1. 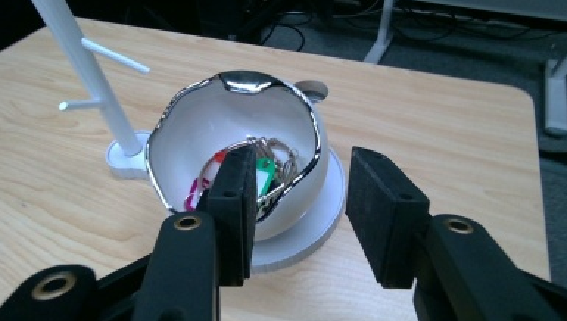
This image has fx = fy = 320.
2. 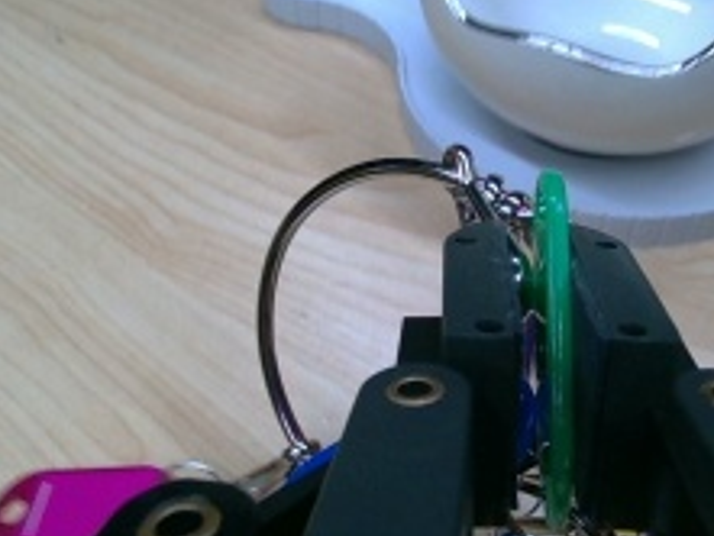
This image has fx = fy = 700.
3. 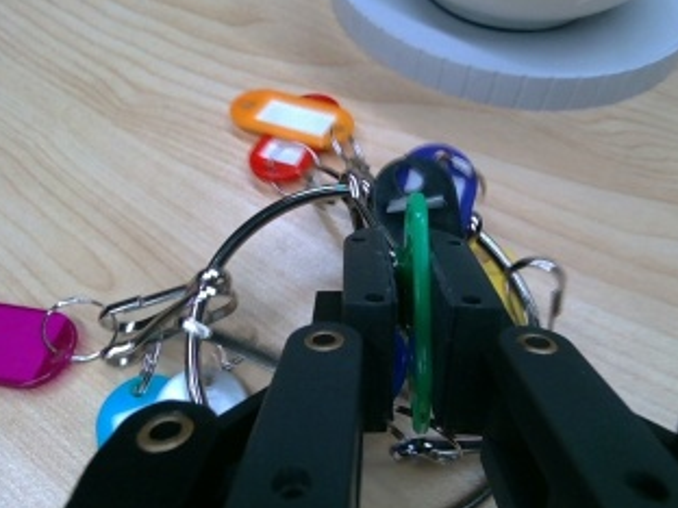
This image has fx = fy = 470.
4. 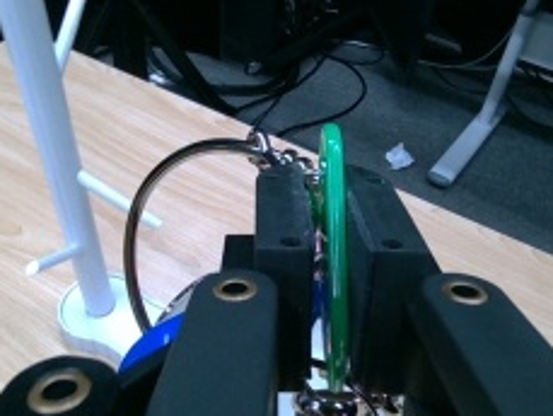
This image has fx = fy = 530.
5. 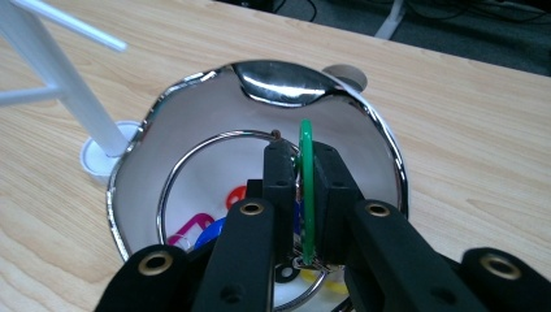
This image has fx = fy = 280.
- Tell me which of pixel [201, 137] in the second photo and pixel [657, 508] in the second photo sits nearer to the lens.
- pixel [657, 508] in the second photo
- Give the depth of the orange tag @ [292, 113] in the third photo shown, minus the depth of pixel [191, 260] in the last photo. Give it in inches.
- 4.2 inches
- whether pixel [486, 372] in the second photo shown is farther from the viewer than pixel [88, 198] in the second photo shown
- no
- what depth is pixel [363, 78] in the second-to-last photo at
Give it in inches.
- about 70.3 inches
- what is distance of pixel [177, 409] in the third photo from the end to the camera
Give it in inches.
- about 2.5 inches
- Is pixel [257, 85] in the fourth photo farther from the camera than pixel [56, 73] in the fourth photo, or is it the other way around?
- pixel [257, 85] in the fourth photo
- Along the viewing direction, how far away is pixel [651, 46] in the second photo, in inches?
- about 9.5 inches
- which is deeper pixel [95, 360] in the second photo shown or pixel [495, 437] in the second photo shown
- pixel [95, 360] in the second photo shown
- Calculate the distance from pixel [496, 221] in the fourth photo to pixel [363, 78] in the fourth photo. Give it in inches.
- about 27.8 inches
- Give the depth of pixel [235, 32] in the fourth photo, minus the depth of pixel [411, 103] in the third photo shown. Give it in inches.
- 59.4 inches
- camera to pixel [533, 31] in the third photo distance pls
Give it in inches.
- about 7.2 inches
